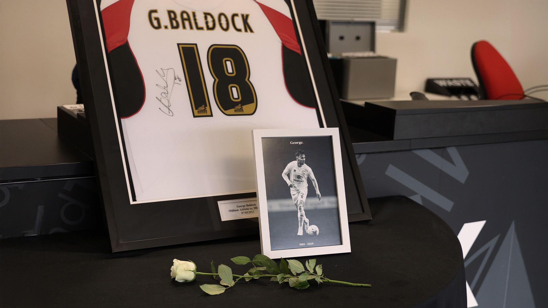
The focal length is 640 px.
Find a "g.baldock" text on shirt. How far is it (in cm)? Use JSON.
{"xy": [201, 20], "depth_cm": 199.5}
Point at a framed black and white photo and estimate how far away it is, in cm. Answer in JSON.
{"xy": [300, 192], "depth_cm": 179.3}
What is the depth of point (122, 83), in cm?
183.4
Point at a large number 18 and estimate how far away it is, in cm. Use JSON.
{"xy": [224, 77], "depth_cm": 197.2}
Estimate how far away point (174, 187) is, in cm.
181.2
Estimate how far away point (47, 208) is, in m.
1.876
